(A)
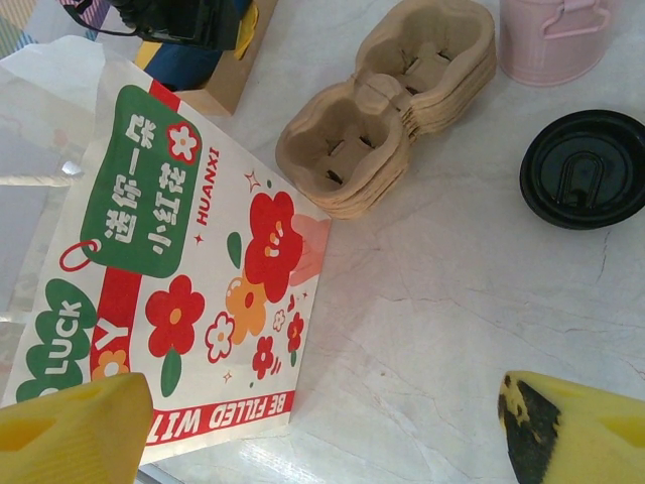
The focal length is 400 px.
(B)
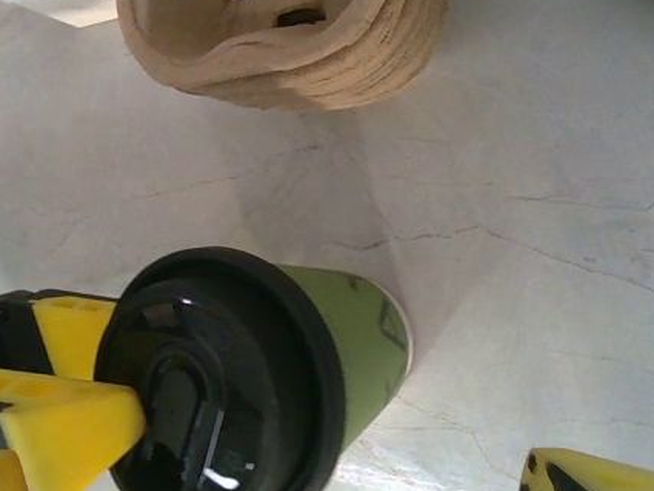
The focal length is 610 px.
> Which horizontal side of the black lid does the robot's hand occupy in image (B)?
right
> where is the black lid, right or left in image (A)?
right
